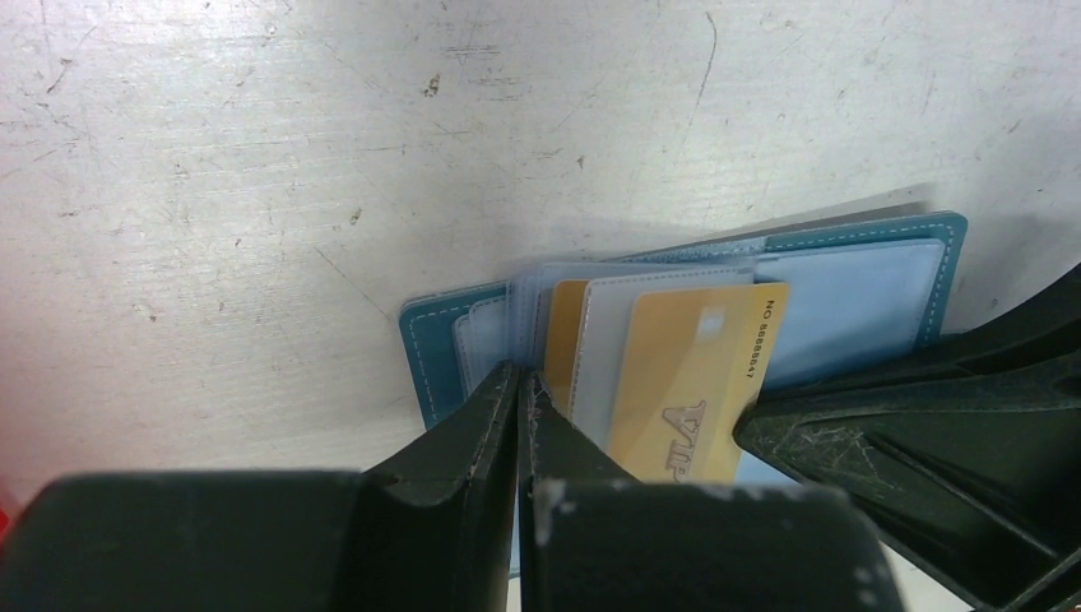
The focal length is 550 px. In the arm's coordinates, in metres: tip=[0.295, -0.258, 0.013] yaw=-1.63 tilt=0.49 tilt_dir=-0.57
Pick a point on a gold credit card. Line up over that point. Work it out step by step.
Gold credit card: pixel (704, 330)
Spot straight below the gripper: (513, 361)
Gap right in the image ≈ 0.050 m
Gap up in the image ≈ 0.011 m
Image right, in the arm's axes = (cos(yaw), sin(yaw)) = (cos(-1.63), sin(-1.63)) = (-0.059, -0.998)
Image up, in the arm's axes = (-sin(yaw), cos(yaw)) = (0.998, -0.059)
Move = gap right × image right + gap up × image up = 0.050 × (-0.059, -0.998) + 0.011 × (0.998, -0.059) = (0.008, -0.051) m
New position = tip + move = (0.295, -0.258) + (0.008, -0.051) = (0.303, -0.309) m
Length of the move = √(0.008² + (-0.051)²) = 0.052 m
Lined up before the move (within 0.02 m)? 0.052 ≥ 0.02, so no
